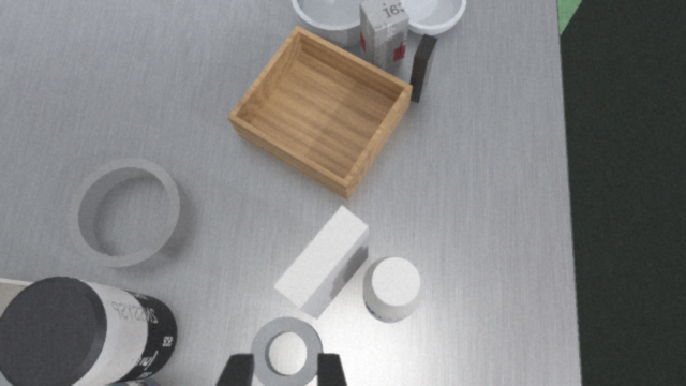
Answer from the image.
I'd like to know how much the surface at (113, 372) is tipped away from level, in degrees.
90°.
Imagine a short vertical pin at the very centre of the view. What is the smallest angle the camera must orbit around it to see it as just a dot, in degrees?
17°.
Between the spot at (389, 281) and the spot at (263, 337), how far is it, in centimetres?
12.5 cm.
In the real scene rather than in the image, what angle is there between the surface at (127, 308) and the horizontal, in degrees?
90°.
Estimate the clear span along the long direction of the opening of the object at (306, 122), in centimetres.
10.8 cm.
